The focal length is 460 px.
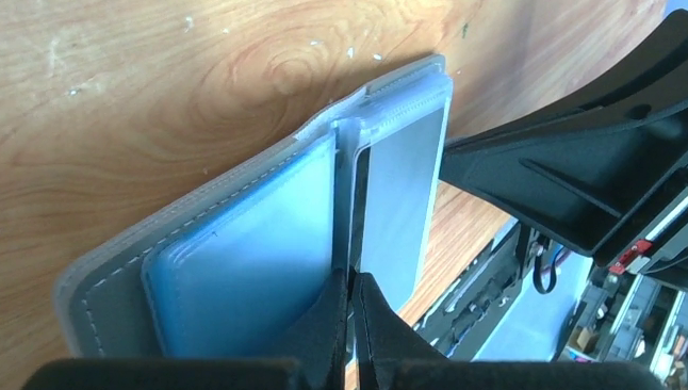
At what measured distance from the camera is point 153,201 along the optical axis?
111mm

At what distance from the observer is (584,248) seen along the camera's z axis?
0.200m

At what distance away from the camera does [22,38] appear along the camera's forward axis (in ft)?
0.268

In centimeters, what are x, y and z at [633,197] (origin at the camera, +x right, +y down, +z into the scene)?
(12.1, 0.1, 18.7)

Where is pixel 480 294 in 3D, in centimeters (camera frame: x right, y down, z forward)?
(10.5, 7.6, 34.5)

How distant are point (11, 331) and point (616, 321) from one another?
15.459 ft

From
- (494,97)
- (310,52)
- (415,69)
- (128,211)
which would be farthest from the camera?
(494,97)

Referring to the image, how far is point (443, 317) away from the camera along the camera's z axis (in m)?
0.298

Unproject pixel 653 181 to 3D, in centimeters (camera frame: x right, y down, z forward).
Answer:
(12.5, -0.5, 18.1)

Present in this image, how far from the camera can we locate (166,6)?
99 millimetres

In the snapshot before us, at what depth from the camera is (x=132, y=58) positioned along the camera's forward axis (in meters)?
0.097

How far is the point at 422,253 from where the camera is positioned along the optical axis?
0.199m

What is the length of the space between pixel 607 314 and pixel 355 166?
15.525 ft

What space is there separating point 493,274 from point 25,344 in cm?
31.7

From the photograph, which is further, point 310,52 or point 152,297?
point 310,52

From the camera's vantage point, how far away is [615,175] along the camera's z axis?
0.629ft

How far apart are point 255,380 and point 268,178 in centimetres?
8.2

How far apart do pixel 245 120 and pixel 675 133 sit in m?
0.162

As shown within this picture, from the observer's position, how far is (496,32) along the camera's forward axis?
0.715 ft

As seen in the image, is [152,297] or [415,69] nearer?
[152,297]

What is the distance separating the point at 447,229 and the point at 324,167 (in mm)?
146

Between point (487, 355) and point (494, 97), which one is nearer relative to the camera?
point (494, 97)

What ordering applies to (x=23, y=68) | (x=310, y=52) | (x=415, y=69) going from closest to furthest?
(x=23, y=68)
(x=310, y=52)
(x=415, y=69)
